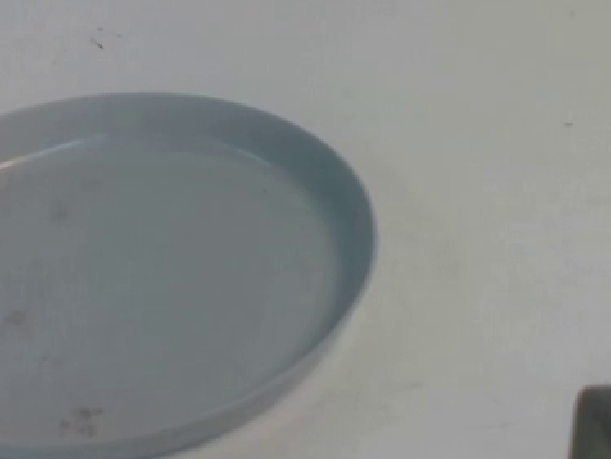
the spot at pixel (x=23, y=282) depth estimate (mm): 331
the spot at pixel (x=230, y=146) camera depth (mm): 387
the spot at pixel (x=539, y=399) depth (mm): 298
